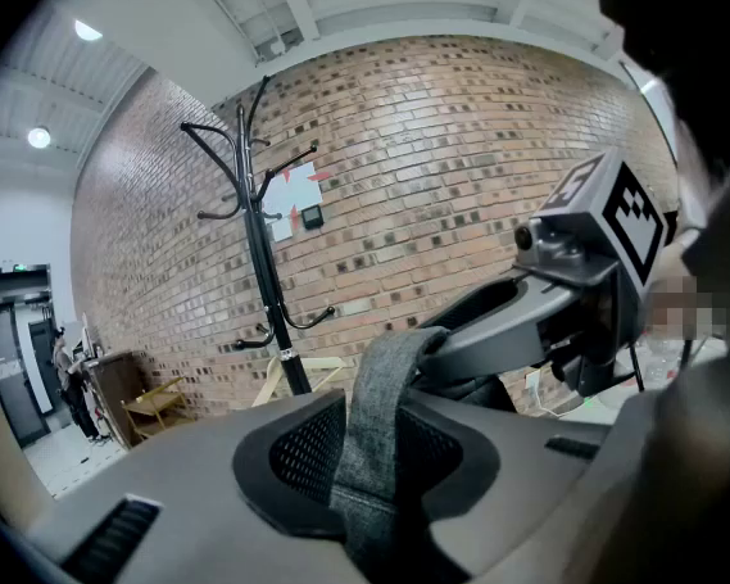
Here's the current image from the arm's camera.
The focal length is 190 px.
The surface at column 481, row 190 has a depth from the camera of 67.7cm.
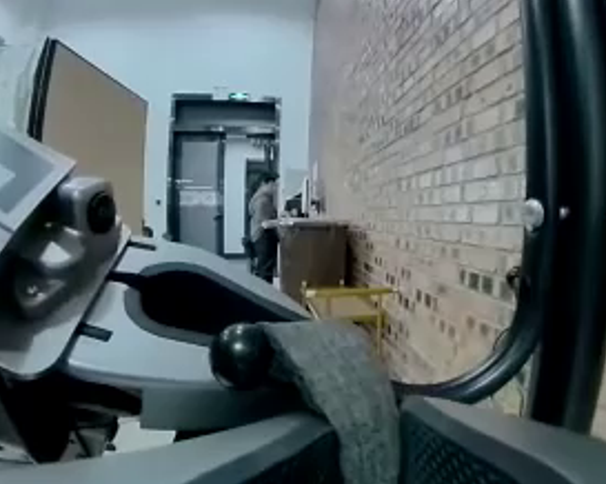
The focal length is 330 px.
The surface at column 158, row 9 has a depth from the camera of 482.7cm.
